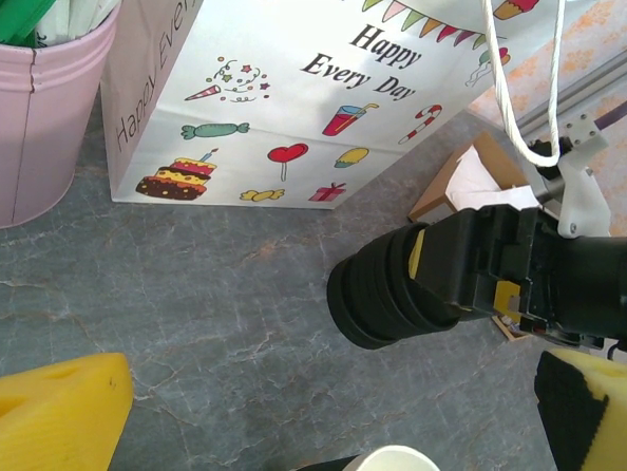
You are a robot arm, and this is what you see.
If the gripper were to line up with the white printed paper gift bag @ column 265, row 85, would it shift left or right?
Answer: left
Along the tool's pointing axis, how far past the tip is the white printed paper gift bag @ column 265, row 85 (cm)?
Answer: 16.7 centimetres
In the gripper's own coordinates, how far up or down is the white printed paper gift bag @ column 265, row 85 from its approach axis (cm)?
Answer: up by 3.9 centimetres
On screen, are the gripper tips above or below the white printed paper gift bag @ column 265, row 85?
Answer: below
